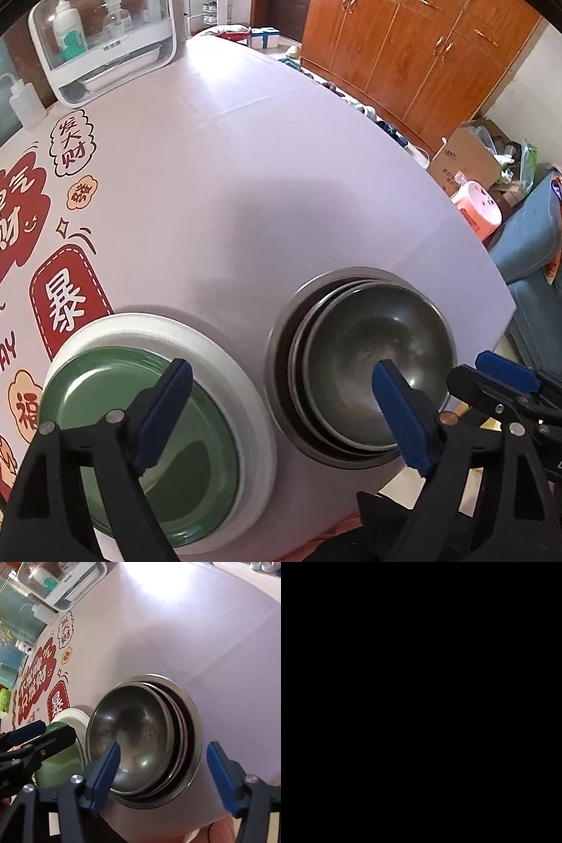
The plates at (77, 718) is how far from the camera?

30.5cm

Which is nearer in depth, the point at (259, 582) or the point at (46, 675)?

The point at (46, 675)

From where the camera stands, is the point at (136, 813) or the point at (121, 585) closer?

The point at (136, 813)

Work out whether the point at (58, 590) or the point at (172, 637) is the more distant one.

The point at (58, 590)

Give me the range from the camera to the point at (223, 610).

21.7cm

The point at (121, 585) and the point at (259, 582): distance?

123.2cm

